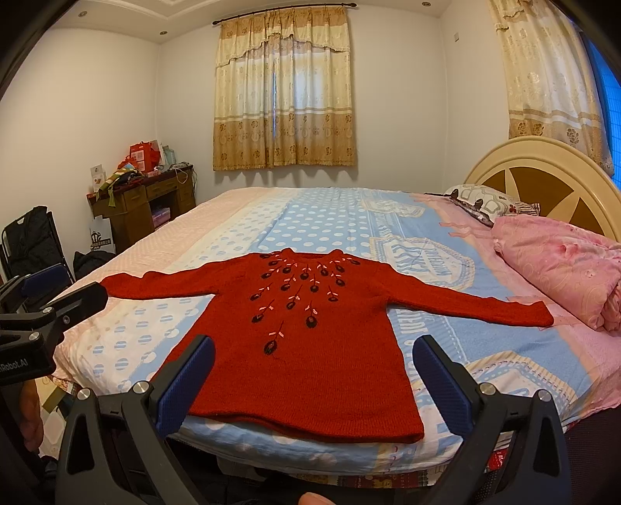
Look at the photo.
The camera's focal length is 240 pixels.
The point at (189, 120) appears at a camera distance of 2.12 m.
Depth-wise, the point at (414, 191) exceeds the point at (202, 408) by 2.05 m.
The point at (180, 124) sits 2.14 m from the camera.
